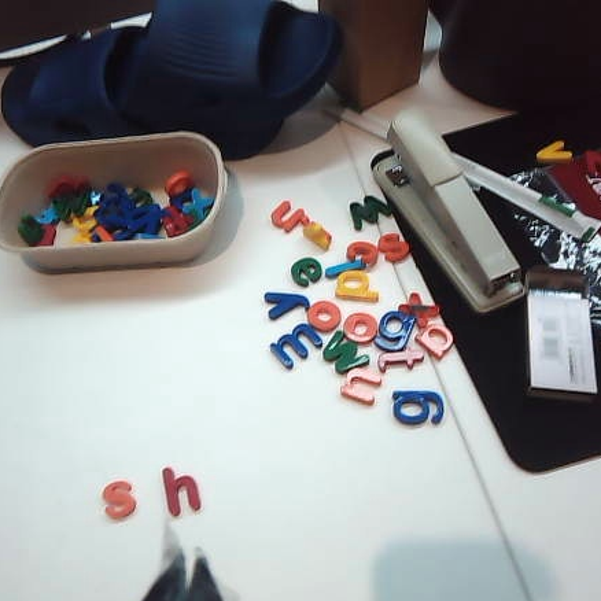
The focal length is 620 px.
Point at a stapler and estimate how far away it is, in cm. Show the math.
Position in the image: (421, 179)
Edges: (390, 131), (505, 303)
Size in the image = sqrt((505 - 390)^2 + (303 - 131)^2) = 207 px
Physical size ≈ 15.0 cm
Distance from the camera = focal length * physical size / size in the image = 620 * 15.0 / 207 = 44.9 cm
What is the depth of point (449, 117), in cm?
54.1
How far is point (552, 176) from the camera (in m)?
0.481
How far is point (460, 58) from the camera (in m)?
0.536
